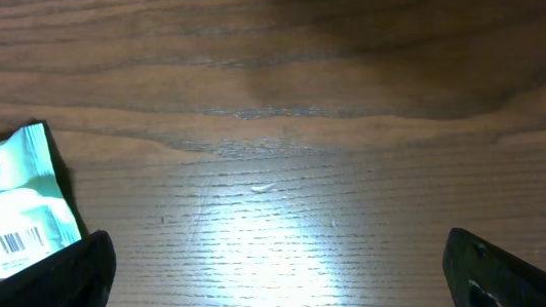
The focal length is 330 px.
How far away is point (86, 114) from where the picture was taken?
0.183 m

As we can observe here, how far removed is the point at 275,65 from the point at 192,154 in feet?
0.212

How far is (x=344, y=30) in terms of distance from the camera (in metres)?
0.155

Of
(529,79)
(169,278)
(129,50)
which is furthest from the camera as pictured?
(169,278)

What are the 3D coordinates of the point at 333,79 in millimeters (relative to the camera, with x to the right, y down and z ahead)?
(29, -36, 161)

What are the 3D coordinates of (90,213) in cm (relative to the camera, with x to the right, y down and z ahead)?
(-10.7, 3.5, 19.6)

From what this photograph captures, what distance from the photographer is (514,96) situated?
0.151 m

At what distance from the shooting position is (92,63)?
0.175m

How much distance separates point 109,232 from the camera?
0.197 meters

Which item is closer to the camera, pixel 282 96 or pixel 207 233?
pixel 282 96

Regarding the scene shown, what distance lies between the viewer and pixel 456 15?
147mm

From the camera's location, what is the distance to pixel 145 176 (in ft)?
0.610

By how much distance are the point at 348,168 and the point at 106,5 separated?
0.150 metres

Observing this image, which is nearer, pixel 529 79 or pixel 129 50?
pixel 529 79

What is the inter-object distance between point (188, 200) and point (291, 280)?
0.238 feet

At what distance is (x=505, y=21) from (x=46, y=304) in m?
0.191

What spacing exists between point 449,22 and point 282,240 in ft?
0.443

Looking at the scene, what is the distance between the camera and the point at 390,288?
0.180 metres

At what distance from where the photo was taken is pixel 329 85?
0.161 m

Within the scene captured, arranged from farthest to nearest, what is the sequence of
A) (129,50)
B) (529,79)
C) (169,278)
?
(169,278) → (129,50) → (529,79)

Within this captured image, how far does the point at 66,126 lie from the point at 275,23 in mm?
130

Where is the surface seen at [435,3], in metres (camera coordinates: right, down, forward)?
(0.074, -0.068, 0.147)

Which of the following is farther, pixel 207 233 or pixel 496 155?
pixel 207 233
